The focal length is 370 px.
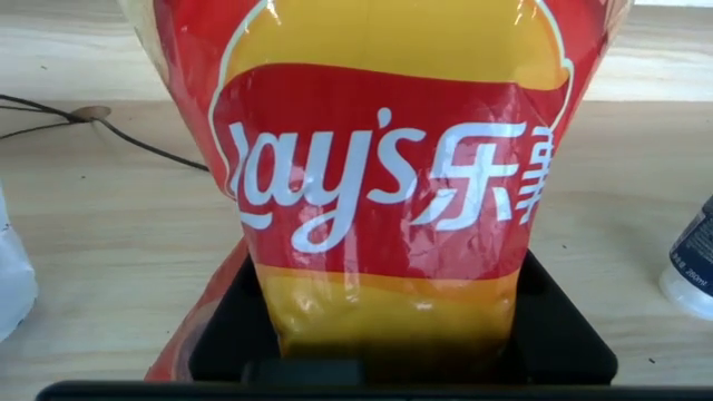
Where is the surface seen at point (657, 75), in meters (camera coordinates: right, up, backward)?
(0.445, 0.186, -0.535)

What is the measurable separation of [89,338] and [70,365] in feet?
0.055

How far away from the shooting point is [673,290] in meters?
0.268

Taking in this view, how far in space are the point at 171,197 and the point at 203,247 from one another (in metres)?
0.072

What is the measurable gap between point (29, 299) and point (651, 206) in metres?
0.515

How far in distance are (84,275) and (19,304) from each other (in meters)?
0.036

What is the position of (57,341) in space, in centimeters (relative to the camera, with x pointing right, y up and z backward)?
(-18.5, -8.7, -22.2)

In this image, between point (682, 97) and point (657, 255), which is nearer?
point (657, 255)

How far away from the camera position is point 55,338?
22.4cm

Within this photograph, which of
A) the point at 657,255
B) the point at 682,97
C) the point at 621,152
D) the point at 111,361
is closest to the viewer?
the point at 111,361

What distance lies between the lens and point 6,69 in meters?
0.423

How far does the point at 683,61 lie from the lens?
1.726 feet

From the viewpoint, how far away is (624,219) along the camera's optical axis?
334mm

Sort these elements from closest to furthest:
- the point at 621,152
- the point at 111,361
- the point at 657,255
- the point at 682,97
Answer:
1. the point at 111,361
2. the point at 657,255
3. the point at 621,152
4. the point at 682,97

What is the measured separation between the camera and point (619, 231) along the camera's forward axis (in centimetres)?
32.3

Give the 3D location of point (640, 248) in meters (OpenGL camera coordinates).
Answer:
(0.240, -0.041, -0.307)

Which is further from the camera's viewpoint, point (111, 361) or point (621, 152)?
point (621, 152)

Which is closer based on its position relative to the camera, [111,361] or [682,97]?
[111,361]

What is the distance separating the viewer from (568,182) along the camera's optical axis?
1.224 ft

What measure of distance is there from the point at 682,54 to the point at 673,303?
44.5 cm

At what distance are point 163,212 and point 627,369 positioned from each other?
35.3 centimetres

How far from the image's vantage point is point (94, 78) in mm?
436

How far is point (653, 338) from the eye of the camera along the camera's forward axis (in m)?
0.243
